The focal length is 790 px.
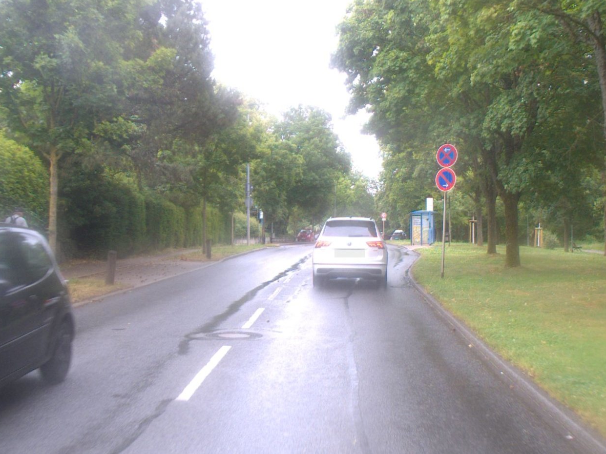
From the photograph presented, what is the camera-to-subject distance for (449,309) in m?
13.4

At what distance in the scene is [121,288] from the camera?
684 inches

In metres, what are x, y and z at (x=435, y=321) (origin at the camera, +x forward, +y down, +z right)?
(12.20, 1.39, 2.06)

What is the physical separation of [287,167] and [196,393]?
50.2 m

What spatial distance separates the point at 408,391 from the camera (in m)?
7.07

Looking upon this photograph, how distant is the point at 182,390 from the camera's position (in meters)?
7.11

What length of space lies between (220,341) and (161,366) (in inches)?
70.5

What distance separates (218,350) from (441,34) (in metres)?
9.23

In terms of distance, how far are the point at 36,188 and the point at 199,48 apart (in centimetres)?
585

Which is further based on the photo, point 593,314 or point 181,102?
point 181,102

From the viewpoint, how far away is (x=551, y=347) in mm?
8607

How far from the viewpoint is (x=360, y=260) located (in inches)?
705

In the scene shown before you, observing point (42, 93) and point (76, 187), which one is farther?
point (76, 187)

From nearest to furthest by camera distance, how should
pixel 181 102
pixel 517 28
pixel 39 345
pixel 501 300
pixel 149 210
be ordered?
pixel 39 345, pixel 517 28, pixel 501 300, pixel 181 102, pixel 149 210

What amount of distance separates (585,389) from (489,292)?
9.30 metres

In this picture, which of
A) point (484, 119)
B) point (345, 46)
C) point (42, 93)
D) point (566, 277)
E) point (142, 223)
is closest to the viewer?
point (42, 93)

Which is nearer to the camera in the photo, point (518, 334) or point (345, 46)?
point (518, 334)

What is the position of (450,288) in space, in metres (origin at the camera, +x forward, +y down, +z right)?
(16.51, 1.24, 3.10)

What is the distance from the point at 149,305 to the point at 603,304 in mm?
7855

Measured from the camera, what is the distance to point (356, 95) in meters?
25.5

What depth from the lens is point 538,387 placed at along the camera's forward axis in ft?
23.6

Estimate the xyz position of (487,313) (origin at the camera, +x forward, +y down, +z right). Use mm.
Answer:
(12043, 1270, 2823)

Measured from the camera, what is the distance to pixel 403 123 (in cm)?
2531
